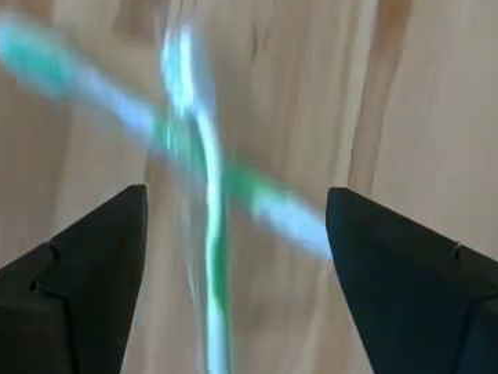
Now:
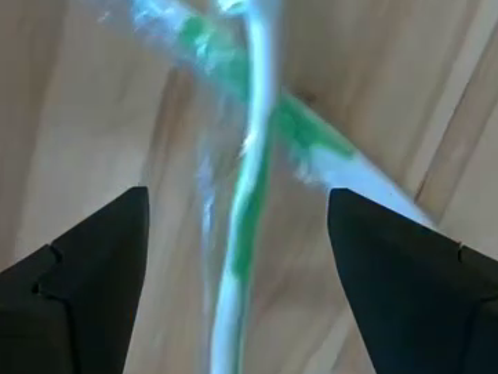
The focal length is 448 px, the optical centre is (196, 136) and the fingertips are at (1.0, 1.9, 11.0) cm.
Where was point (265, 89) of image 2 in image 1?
[216, 159]
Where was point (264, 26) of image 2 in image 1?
[208, 119]
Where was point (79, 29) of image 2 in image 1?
[83, 137]
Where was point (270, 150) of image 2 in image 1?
[225, 202]
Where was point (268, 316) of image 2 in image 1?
[250, 342]
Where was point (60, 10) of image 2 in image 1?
[68, 126]
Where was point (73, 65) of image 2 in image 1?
[80, 162]
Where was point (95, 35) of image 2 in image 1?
[93, 141]
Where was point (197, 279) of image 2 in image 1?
[189, 317]
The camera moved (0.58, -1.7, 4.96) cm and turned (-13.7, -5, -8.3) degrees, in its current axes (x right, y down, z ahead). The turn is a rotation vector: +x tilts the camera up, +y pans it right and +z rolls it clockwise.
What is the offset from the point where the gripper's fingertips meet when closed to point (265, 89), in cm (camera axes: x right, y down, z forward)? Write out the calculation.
Match in image 1: (216, 159)
Lens distortion: small
Without the rotation = (216, 159) rotated by (13.7, 5, 8.3) degrees = (260, 57)
Shift in y = 57 - 89 = -32 px
Pixels from centre = 57 - 136 = -79 px
Depth = (focal length × move down - pixels from centre × move ahead) / shift = (448 × (-1.7) - (-79) × 4.96) / (-32) = (-761.6 - (-391.84)) / (-32) = -369.76 / (-32) = 11.6 cm
Right of the camera = (x - centre x) × depth / focal length = (265 - 196) × 11.6 / 448 = 1.8 cm
Down from the camera = (y - centre y) × depth / focal length = (89 - 136) × 11.6 / 448 = -1.2 cm
Offset = (right, down, depth) - fingertips = (1.8, -1.2, 11.6) - (1.0, 1.9, 11.0) = (0.8, -3.1, 0.6) cm
Would the fingertips close on that exact spot? no
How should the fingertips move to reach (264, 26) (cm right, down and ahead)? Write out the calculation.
Match in image 1: (208, 119)
Lens distortion: small, but the point shifts too little to triangulate reliably
Depth by eye ≈ 11.8 cm
Right of the camera = (x - centre x) × depth / focal length = (264 - 196) × 11.8 / 448 = 1.8 cm
Down from the camera = (y - centre y) × depth / focal length = (26 - 136) × 11.8 / 448 = -2.9 cm
Offset = (right, down, depth) - fingertips = (1.8, -2.9, 11.8) - (1.0, 1.9, 11.0) = (0.8, -4.8, 0.8) cm
Would the fingertips close on that exact spot? no
